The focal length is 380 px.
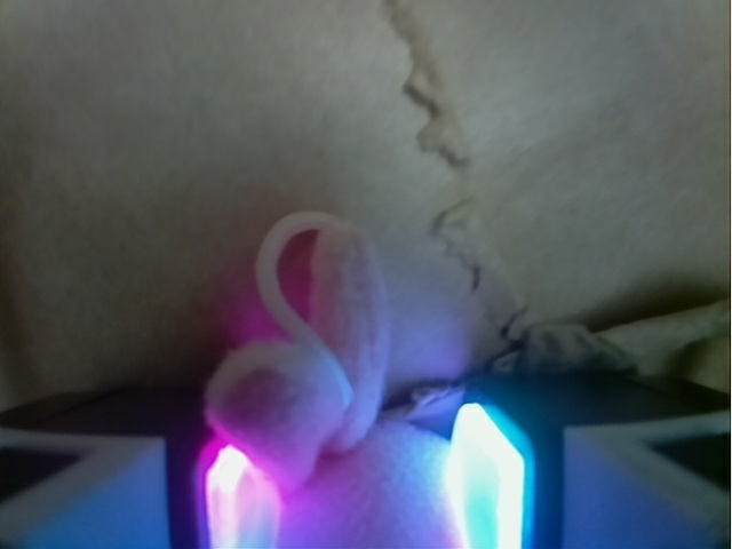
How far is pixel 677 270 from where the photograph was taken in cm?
6.2

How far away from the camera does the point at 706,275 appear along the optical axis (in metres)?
0.062

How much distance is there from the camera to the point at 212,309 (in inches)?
2.29

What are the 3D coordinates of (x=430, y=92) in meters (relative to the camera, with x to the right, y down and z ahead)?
(0.011, -0.026, 0.051)

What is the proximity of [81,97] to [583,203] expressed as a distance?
0.244ft

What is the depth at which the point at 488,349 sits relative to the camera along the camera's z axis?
0.210ft

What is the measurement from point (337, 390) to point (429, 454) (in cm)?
2.0

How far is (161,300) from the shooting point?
0.057 m

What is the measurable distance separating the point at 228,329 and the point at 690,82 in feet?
0.274

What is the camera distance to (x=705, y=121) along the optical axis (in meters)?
0.055

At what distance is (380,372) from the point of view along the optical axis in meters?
0.061

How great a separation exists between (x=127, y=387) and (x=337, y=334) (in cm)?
3.7

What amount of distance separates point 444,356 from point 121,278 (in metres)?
0.053

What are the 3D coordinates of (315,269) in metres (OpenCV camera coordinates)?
(-0.005, -0.002, 0.056)

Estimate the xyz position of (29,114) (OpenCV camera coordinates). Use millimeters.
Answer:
(-44, -23, 47)

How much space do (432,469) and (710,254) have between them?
0.062 meters

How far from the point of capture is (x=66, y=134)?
49mm

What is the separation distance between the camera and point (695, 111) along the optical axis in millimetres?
54
